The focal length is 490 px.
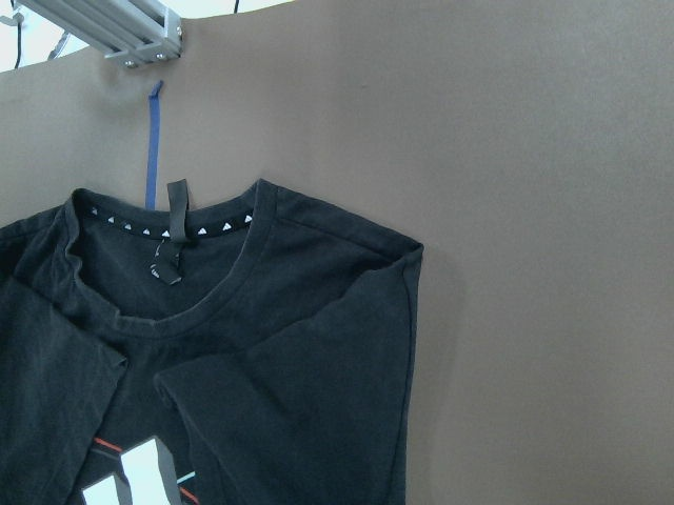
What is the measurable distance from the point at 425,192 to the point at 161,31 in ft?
0.798

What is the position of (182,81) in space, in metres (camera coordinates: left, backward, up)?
(0.130, -0.406, 0.141)

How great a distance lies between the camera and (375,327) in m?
0.300

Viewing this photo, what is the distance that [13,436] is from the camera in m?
0.423

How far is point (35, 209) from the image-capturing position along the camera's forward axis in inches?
17.87

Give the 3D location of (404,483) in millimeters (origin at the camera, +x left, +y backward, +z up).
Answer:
(-41, -299, -143)

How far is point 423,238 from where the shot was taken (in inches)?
12.55

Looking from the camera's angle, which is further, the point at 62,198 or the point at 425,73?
the point at 62,198

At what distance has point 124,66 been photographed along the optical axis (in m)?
0.420

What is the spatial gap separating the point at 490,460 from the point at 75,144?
0.427 meters

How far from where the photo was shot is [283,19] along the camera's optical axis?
1.236ft

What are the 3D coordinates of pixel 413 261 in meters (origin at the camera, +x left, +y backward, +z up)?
(-0.047, -0.305, -0.007)

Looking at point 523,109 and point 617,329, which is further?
point 523,109

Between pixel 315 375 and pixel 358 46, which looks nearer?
pixel 315 375

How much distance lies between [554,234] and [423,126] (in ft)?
0.357

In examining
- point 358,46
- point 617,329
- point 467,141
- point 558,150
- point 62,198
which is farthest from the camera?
point 62,198

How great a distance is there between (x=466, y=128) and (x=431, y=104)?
0.030 metres

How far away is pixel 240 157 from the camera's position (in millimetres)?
378

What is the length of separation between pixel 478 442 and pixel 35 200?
43.4 centimetres

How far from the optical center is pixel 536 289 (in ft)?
0.954

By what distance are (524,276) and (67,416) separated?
0.374 meters

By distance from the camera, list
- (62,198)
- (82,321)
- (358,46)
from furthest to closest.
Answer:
(62,198) → (82,321) → (358,46)

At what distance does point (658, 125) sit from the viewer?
0.277 meters
